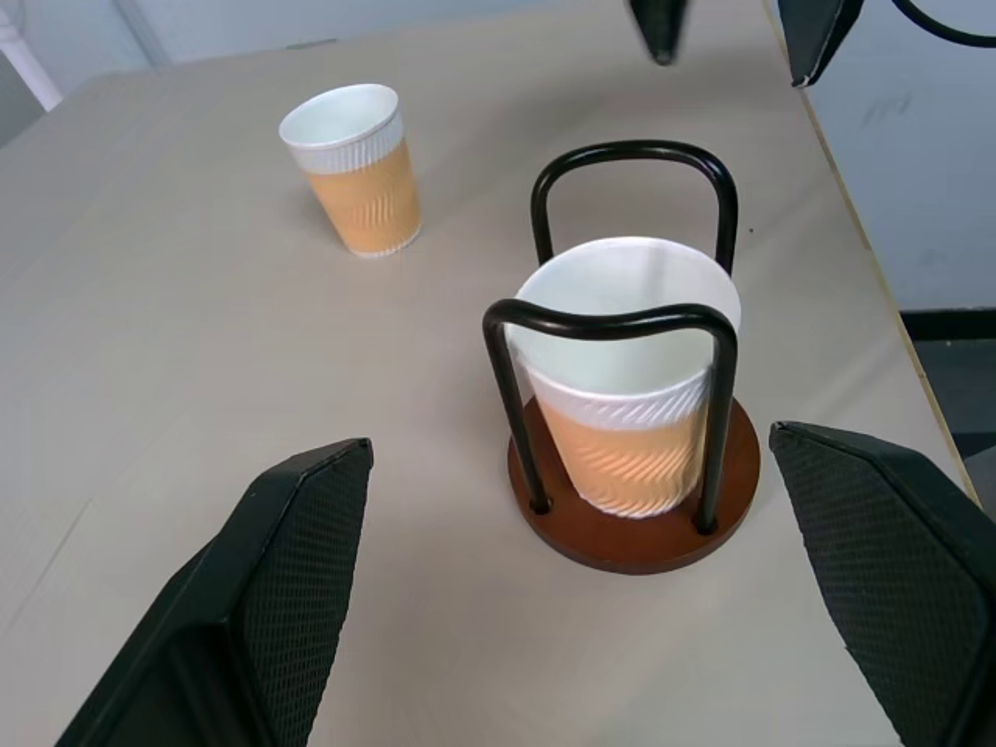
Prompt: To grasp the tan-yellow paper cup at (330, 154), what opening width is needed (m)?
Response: 0.060

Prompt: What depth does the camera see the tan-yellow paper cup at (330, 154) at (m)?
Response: 0.332

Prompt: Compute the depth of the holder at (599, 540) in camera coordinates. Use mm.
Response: 237

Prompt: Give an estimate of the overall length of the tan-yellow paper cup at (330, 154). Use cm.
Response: 9.9

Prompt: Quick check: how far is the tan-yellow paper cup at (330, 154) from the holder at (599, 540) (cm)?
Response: 24.5

